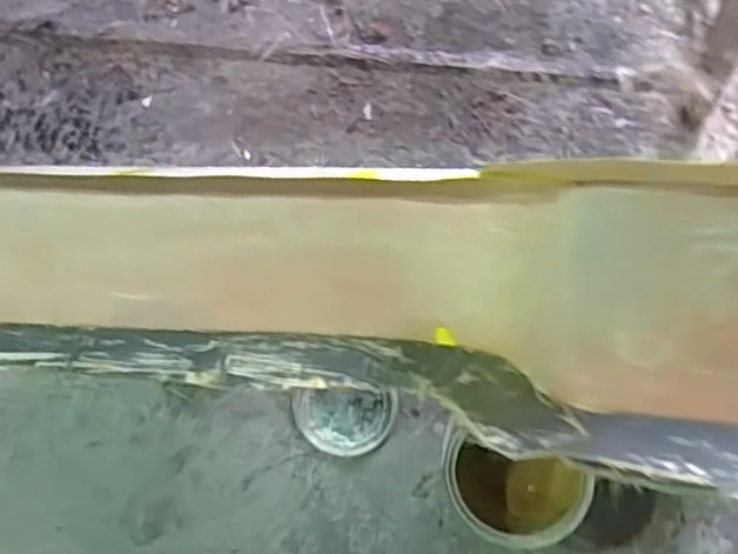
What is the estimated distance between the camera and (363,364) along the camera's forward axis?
565mm

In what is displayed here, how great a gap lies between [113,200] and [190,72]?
534 millimetres

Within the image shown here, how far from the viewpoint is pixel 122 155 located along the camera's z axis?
3.748 feet

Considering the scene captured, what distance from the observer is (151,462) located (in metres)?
1.130

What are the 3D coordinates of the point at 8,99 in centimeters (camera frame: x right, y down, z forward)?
(-56.1, -27.8, 120.2)

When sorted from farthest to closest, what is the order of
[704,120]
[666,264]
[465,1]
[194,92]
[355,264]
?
[194,92]
[465,1]
[704,120]
[355,264]
[666,264]

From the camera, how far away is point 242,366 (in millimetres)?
595

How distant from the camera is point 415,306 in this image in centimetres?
57.5

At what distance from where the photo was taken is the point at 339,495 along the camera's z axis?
41.23 inches

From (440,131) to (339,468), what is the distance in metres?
0.496

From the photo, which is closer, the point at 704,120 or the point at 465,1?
the point at 704,120

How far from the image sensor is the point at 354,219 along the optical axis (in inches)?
23.02

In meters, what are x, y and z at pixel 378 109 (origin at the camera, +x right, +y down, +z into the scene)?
(0.016, -0.230, 1.009)

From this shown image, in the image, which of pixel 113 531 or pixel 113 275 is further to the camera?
pixel 113 531

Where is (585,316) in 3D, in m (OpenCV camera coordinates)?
(0.125, 0.023, 0.406)

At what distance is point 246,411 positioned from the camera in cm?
109.0

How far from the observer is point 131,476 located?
1140 mm

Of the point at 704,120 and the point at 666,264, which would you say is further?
the point at 704,120

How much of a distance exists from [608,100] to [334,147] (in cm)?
37.4

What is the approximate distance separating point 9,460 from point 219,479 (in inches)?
14.78

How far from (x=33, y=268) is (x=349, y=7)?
571mm

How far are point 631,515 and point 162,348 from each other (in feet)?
2.172

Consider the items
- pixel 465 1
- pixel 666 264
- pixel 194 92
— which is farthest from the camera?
pixel 194 92
